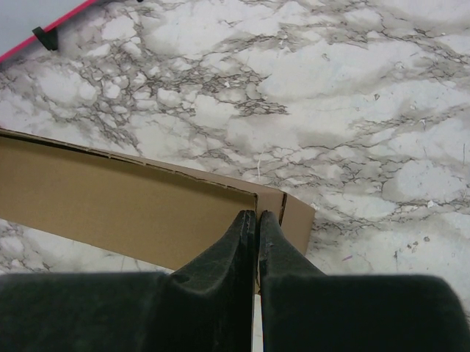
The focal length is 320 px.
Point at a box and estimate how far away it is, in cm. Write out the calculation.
Location: (103, 206)
Opposite edges: (116, 252), (137, 159)
Size in the image = √((137 − 116)² + (252 − 159)²) = 95 px
Physical size ≈ 6.4 cm
Depth = focal length × physical size ÷ size in the image = 320 × 6.4 ÷ 95 = 21.6 cm
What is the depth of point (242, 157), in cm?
39.0
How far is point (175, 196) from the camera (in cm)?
20.1
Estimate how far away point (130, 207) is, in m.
0.21
